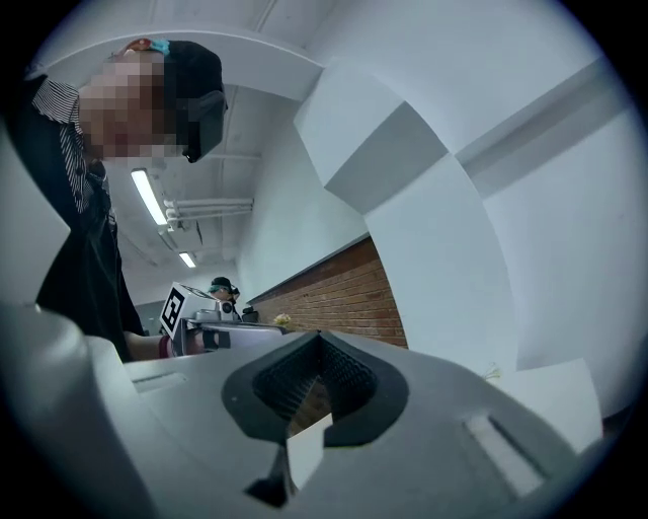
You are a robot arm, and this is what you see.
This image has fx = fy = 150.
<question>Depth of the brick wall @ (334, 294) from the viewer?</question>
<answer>Estimated at 120.7 cm.</answer>
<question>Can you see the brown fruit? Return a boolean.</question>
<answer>false</answer>
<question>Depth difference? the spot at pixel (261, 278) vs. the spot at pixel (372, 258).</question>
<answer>The gap is 151.8 cm.</answer>
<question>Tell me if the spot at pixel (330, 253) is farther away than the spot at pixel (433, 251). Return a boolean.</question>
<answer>true</answer>
